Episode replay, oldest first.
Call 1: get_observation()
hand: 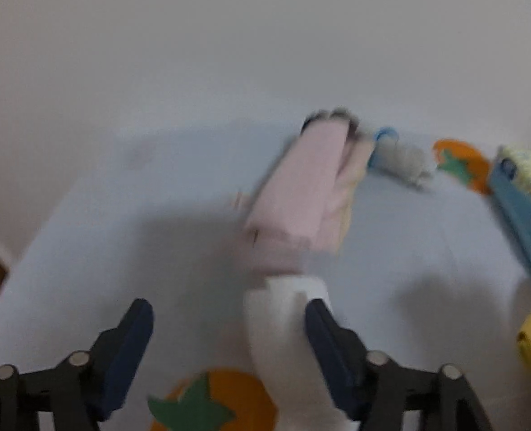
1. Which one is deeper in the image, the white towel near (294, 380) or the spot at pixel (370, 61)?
The spot at pixel (370, 61) is further.
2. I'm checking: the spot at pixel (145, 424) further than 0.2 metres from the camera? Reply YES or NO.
NO
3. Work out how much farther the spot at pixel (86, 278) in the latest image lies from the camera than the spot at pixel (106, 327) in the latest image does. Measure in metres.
Roughly 0.030 metres.
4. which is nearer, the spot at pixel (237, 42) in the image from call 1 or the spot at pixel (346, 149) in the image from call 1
Should be the spot at pixel (346, 149) in the image from call 1.
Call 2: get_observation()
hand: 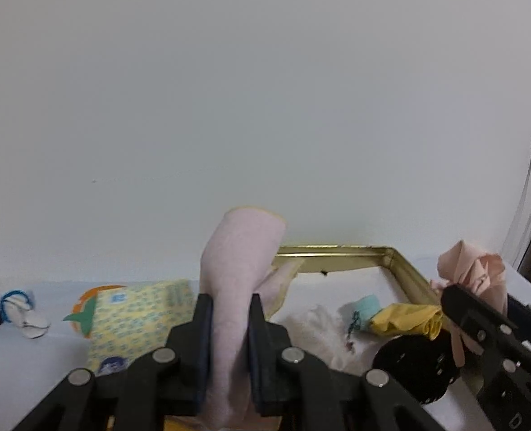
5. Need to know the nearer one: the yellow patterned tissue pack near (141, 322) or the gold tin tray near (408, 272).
The yellow patterned tissue pack.
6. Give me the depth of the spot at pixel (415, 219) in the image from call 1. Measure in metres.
I'd say 0.196 metres.
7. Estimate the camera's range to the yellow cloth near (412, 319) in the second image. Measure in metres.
Looks like 0.212 metres.
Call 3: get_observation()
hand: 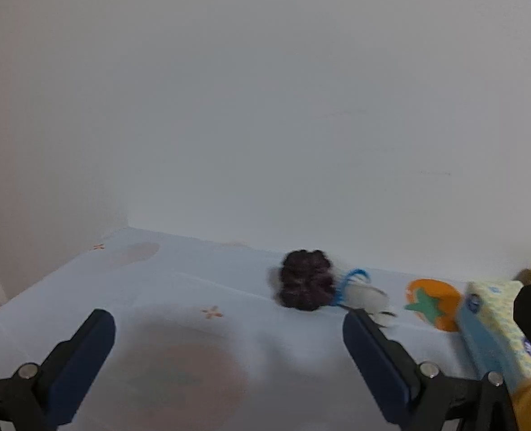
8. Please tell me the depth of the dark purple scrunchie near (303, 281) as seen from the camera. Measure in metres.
0.251 metres, roughly.
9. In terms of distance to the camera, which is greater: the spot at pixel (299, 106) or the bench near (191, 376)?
The farther one is the spot at pixel (299, 106).
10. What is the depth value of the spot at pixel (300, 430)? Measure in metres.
The depth is 0.134 metres.
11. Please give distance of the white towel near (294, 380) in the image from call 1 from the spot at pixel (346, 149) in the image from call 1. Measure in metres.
It's about 0.150 metres.
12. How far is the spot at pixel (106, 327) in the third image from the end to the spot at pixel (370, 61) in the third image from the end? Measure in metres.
Close to 0.329 metres.
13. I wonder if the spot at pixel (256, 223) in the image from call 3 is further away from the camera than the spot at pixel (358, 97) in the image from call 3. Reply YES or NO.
YES
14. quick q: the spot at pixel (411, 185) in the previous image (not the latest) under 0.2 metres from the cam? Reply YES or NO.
NO
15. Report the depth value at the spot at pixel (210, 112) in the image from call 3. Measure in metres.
0.315 metres, roughly.
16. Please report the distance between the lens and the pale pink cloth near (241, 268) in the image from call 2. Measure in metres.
Maybe 0.122 metres.
